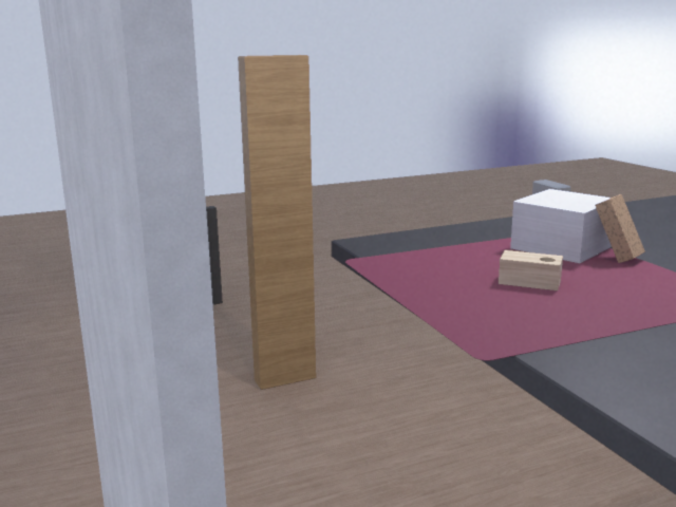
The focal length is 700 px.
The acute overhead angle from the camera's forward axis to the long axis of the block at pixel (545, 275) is 68 degrees.
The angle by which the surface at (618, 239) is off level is 89 degrees.
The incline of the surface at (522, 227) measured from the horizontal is 90 degrees.
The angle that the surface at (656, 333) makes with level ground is 0 degrees.
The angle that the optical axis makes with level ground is 17 degrees.
